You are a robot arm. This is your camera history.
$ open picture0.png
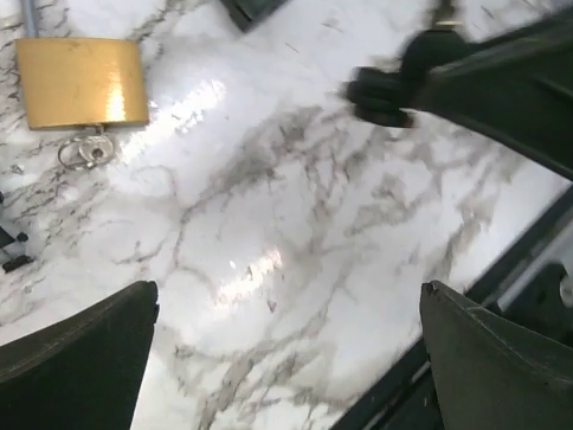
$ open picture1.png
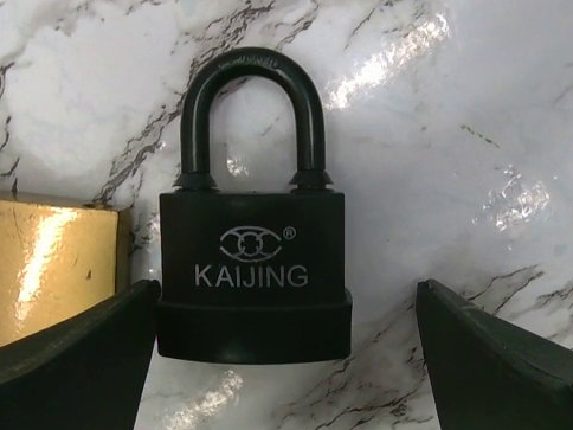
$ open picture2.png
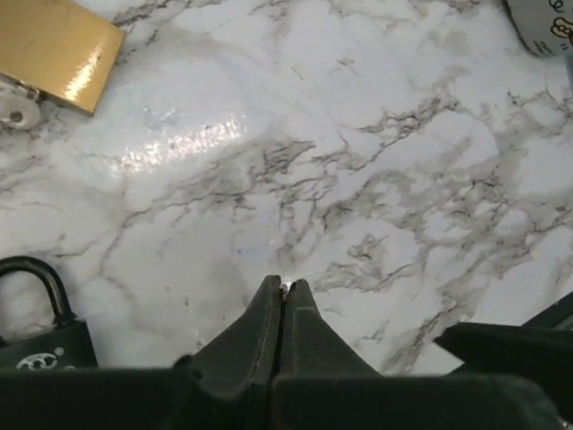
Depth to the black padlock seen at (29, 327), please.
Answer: 25.0 cm.
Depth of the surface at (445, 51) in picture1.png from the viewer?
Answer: 13.9 cm.
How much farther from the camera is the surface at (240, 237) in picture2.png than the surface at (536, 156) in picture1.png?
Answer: 15.8 cm.
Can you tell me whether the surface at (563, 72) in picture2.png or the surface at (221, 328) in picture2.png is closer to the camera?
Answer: The surface at (221, 328) in picture2.png.
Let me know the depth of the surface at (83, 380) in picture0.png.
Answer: 10.1 cm.
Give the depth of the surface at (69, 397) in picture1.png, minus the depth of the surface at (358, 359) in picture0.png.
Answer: -27.2 cm.
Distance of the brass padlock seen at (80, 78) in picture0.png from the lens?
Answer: 27.6 cm.
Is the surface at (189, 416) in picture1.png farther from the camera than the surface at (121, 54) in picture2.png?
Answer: No.
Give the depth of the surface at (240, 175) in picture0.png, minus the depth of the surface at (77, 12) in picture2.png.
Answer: 8.1 cm.
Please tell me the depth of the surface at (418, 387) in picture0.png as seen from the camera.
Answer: 39.0 cm.
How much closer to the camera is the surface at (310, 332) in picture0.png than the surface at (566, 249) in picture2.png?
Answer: 8.4 cm.
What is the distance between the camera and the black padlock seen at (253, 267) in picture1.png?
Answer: 13.0 cm.
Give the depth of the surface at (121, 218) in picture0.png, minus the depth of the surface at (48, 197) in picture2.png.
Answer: 4.3 cm.
